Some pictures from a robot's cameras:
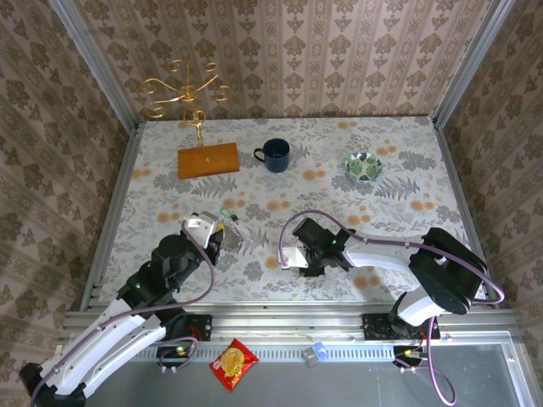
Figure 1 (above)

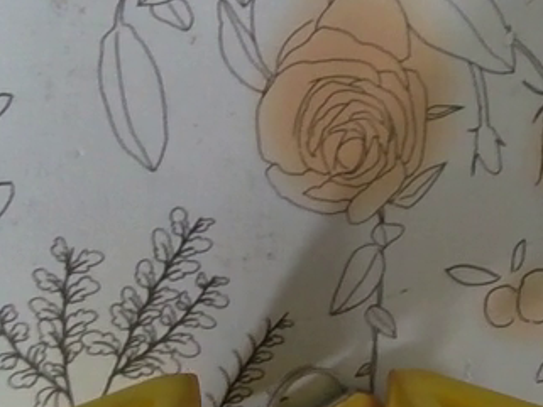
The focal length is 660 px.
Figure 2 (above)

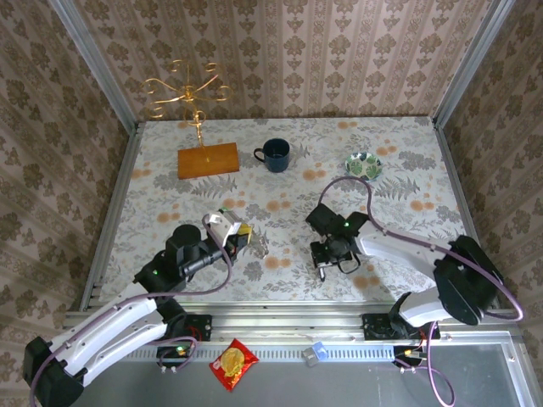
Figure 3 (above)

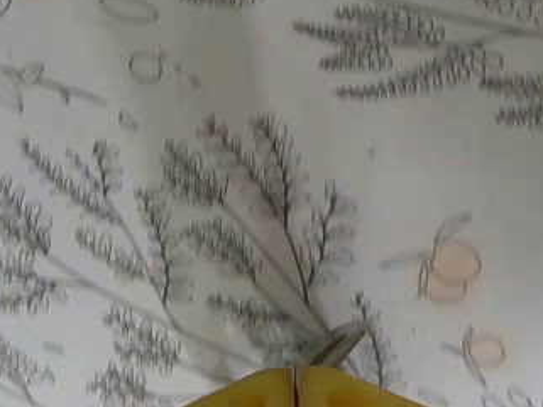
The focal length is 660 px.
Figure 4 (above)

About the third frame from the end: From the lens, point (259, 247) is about ten centimetres away.
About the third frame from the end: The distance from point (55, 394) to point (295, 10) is six centimetres.
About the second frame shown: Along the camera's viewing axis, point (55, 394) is ten centimetres out.
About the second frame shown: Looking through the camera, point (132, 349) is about ten centimetres away.
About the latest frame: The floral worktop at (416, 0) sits eleven centimetres from the camera.
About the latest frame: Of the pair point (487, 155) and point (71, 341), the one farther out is point (71, 341).
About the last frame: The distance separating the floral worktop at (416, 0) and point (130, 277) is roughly eight centimetres.
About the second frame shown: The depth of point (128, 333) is ten centimetres.
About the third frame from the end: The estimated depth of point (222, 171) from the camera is nine centimetres.
